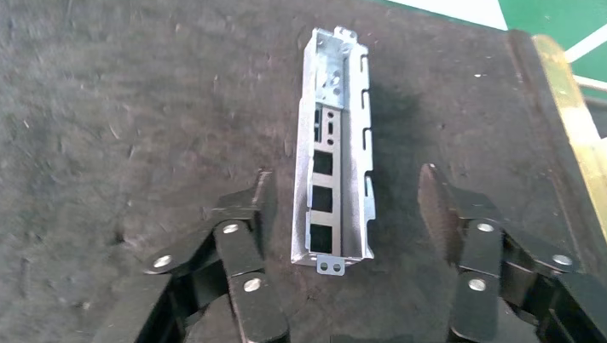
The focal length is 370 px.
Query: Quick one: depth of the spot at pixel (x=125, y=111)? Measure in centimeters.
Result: 16.2cm.
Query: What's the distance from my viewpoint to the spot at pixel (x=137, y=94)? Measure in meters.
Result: 0.165m.
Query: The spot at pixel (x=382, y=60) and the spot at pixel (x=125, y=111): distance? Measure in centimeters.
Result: 14.8cm.
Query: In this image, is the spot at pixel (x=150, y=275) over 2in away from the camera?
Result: Yes.
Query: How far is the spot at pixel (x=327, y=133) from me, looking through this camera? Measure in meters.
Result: 0.182m.
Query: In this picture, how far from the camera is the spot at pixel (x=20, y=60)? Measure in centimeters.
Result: 15.4cm.
